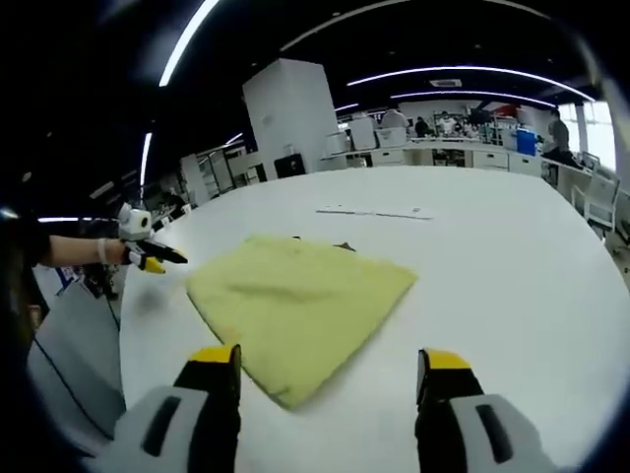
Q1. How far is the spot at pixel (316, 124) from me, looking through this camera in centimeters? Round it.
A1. 274 cm

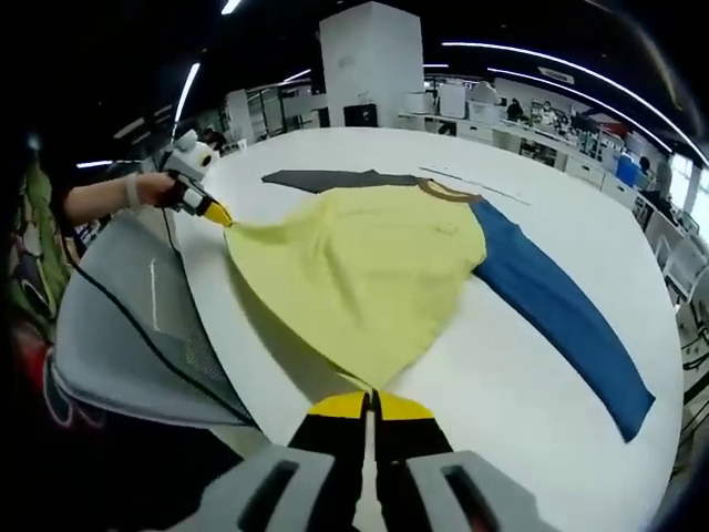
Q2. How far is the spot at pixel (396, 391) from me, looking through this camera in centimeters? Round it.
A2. 17 cm

